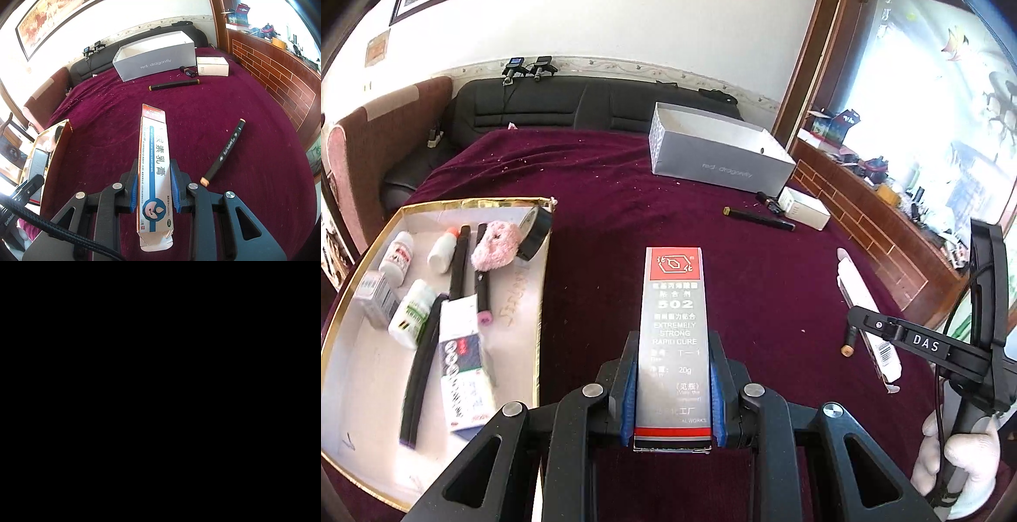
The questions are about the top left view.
The distance from the camera to the marker at (224, 150) comes out to 163 mm.
The range from the camera to the ointment box at (153, 161) is 105 mm.
As far as I can tell, the small battery at (187, 71) is 340 mm from the camera.
The spot at pixel (74, 144) has a depth from the camera of 289 mm.
The distance from the camera to the white box at (212, 66) is 300 mm.
The spot at pixel (81, 124) appears at a camera distance of 341 mm.
The grey shoebox at (154, 58) lies at roughly 354 mm from the camera.
The range from the camera to the spot at pixel (93, 198) is 67 mm.
